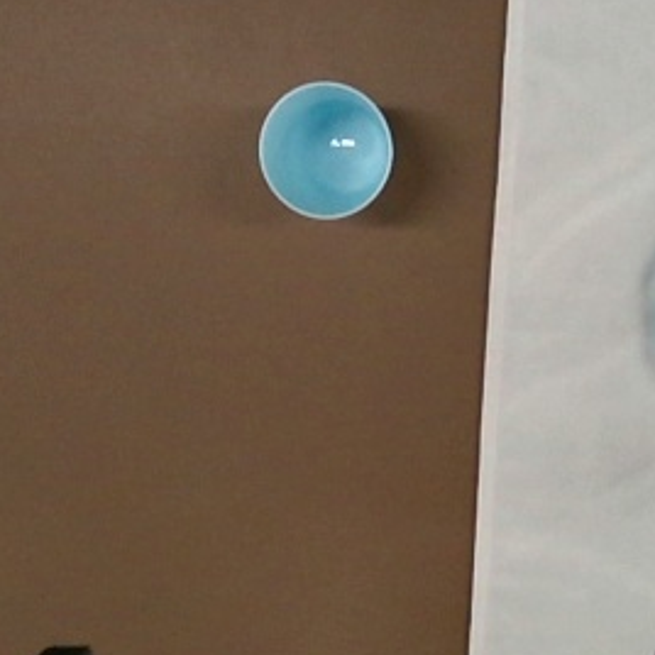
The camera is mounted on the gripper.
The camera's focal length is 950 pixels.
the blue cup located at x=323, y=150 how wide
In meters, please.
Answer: ~0.085 meters
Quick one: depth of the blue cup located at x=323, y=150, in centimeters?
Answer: ~60.8 centimeters
